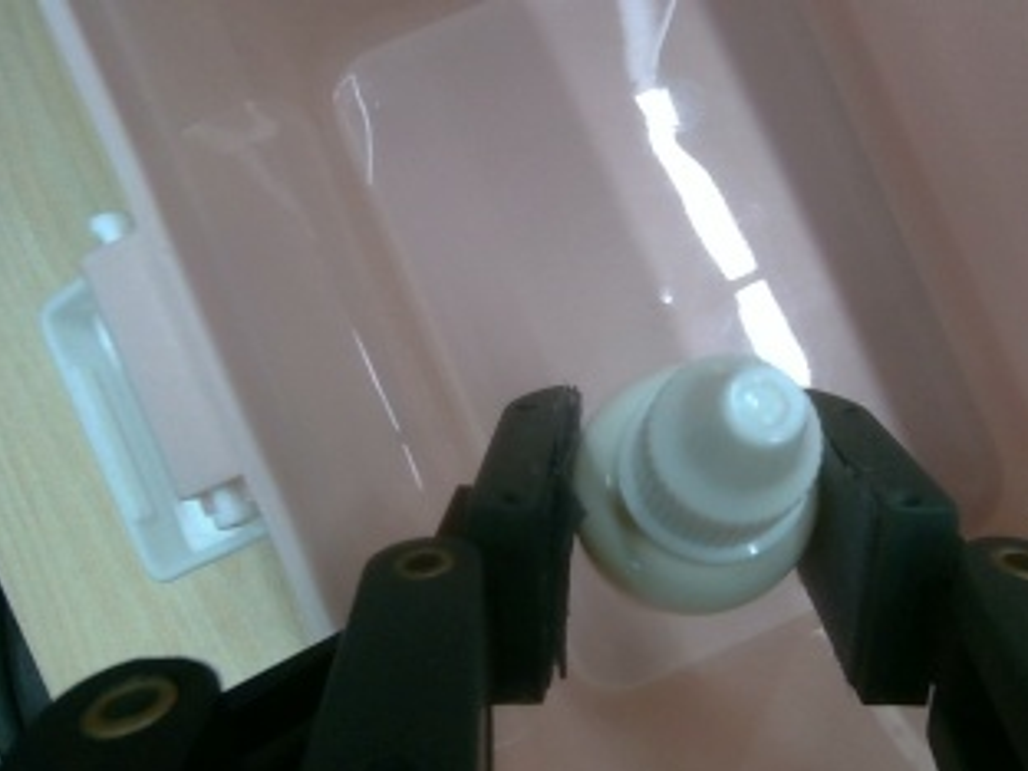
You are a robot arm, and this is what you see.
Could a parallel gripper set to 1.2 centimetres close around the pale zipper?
not in the image
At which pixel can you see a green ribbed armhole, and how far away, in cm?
not found
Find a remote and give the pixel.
not in the image
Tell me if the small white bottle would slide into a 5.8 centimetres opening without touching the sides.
yes
